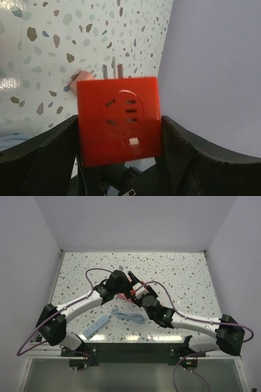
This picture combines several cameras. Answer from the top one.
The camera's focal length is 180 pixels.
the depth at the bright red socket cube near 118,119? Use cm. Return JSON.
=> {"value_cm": 12.5}
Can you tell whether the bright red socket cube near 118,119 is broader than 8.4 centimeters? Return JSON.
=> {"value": false}
